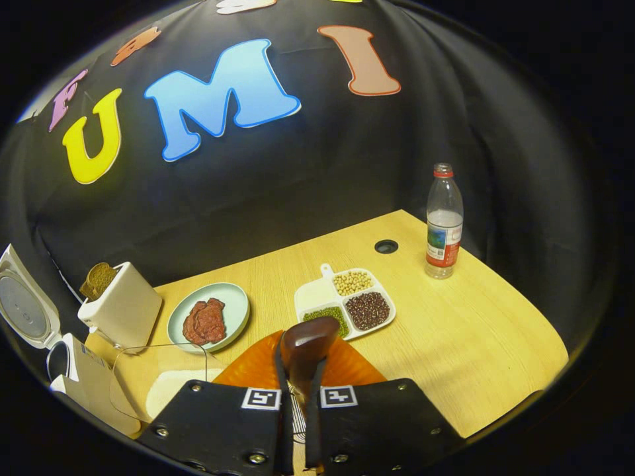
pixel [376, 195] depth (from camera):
51.3 cm
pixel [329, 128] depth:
41.0 cm
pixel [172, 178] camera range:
39.9 cm
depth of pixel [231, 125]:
37.0 cm
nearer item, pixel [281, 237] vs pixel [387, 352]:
pixel [387, 352]
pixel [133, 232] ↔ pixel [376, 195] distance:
67.9 cm
